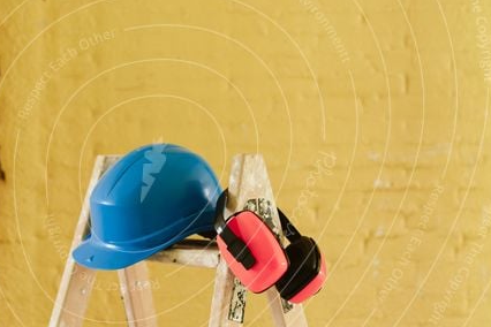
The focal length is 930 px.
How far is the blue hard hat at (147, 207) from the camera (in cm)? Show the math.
Edge pixels: (73, 250), (222, 191)
True size ≈ 30.2 cm
Size in the image = sqrt((222 - 73)^2 + (250 - 191)^2) = 160 px
Distance from the camera = focal length * true size / size in the image = 930 * 30.2 / 160 = 175.5 cm
